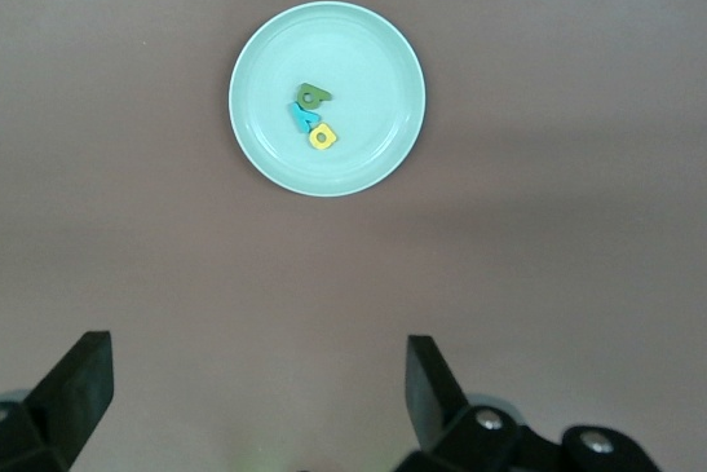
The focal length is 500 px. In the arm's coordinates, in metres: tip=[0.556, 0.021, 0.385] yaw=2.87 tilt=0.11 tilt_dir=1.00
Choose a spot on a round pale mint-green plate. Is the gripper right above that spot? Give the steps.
Round pale mint-green plate: at (340, 48)
Spot straight below the gripper: (294, 139)
Error right in the image ≈ 0.048 m
Error up in the image ≈ 0.094 m
Image right, in the arm's axes = (cos(yaw), sin(yaw)) = (cos(2.87), sin(2.87)) = (-0.963, 0.268)
Image up, in the arm's axes = (-sin(yaw), cos(yaw)) = (-0.268, -0.963)
Move = error right × image right + error up × image up = 0.048 × (-0.963, 0.268) + 0.094 × (-0.268, -0.963) = (-0.071, -0.078) m
Goal = tip + move = (0.556, 0.021) + (-0.071, -0.078) = (0.485, -0.057) m
Length of the move = √((-0.071)² + (-0.078)²) = 0.105 m
Lined up (within 0.02 m)? 0.105 ≥ 0.02, so no
